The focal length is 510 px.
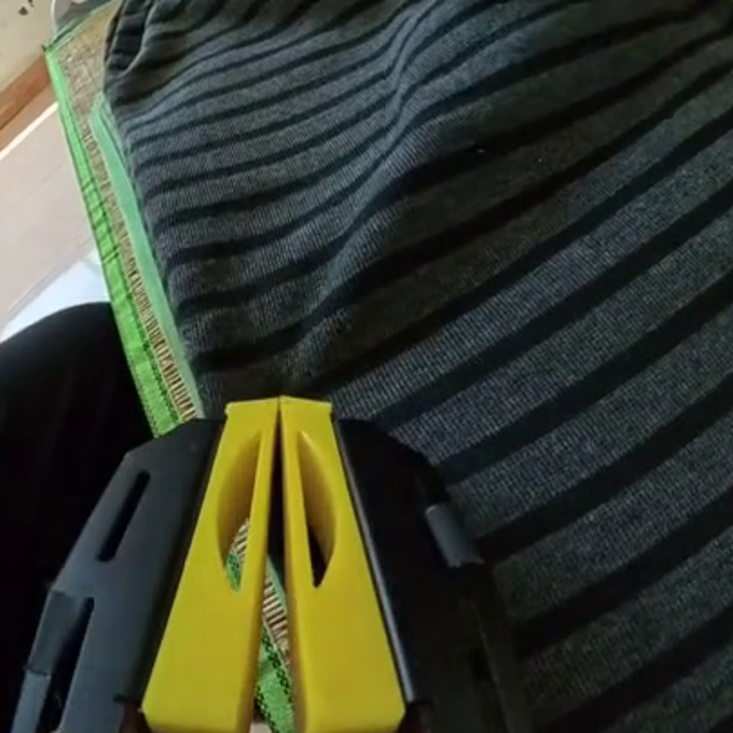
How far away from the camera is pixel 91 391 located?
245mm

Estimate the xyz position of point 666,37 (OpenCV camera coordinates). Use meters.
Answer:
(0.147, -0.156, 0.196)

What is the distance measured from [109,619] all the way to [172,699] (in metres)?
0.016

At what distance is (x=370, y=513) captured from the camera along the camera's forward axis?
87 mm

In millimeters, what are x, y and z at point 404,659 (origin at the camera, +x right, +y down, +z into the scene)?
(6, 40, 64)

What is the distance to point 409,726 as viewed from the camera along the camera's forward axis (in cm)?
5.8

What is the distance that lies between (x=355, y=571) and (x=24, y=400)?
0.237 m

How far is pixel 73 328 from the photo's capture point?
0.889ft

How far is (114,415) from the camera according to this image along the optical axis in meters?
0.241

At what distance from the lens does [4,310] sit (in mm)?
1297

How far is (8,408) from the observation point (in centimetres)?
22.6

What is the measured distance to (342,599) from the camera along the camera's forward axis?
0.072 meters

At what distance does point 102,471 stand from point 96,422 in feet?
0.086

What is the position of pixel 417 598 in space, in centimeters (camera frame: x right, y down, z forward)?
(0.9, 3.5, 7.3)

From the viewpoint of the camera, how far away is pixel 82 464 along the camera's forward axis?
22.1cm
